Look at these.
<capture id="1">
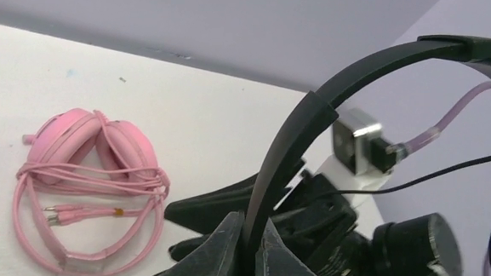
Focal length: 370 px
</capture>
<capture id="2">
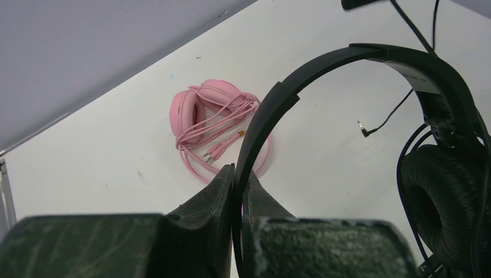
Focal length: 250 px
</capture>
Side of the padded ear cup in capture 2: right.
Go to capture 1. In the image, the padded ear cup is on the left.
